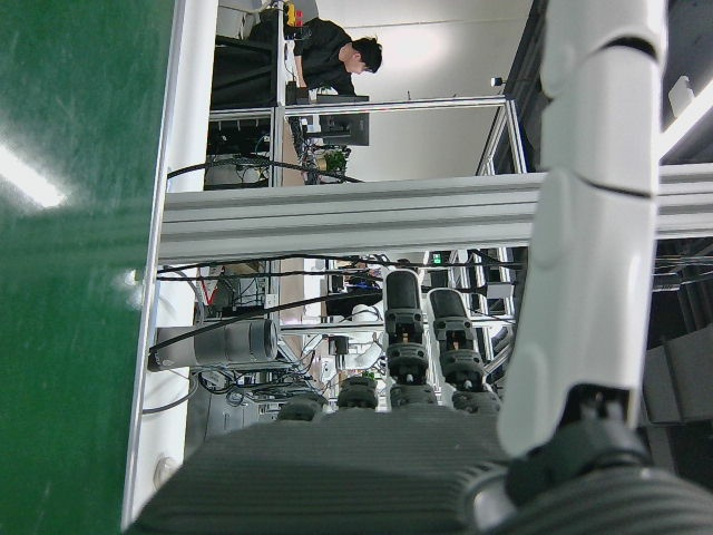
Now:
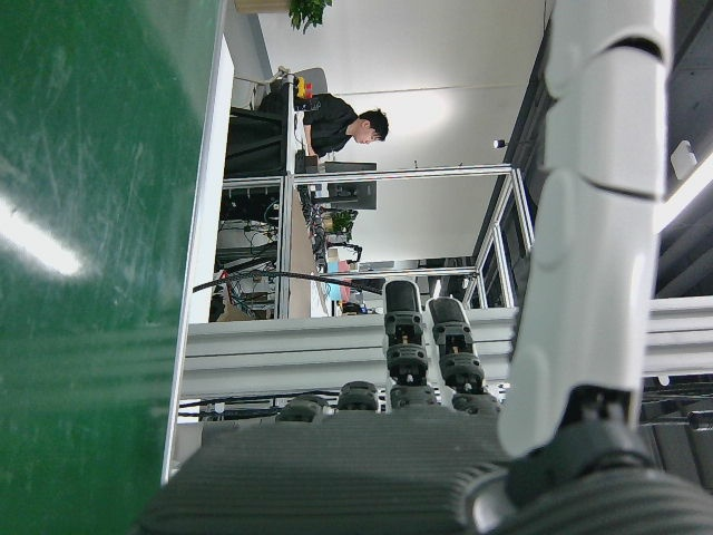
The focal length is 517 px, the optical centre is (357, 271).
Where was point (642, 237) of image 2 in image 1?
on the gripper
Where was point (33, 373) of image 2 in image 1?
[13, 109]
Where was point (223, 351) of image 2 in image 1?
[205, 217]
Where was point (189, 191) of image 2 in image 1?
[163, 30]
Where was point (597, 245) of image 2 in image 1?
on the gripper
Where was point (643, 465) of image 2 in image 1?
on the gripper
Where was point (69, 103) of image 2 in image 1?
out of view
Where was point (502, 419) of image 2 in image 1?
on the gripper
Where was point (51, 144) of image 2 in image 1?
out of view
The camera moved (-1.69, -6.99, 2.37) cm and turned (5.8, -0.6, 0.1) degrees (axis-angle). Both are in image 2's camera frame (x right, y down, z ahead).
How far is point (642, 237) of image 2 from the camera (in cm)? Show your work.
In image 1: it moves with the camera, so can't triangulate
Estimated depth ~ 6.5 cm
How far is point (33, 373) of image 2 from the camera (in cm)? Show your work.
In image 1: (13, 109)
Lens distortion: small
Corrected for the turn = (13, 109) rotated by (-5.8, 0.6, -0.1) degrees = (29, 166)
Disparity in y = 166 - 373 = -207 px
Pixels from centre = 166 - 271 = -105 px
Depth = (focal length * move down - pixels from centre * move ahead) / disparity = (517 * (-6.99) - (-105) * 2.37) / (-207) = (-3613.83 - (-248.85)) / (-207) = -3364.98 / (-207) = 16.3 cm
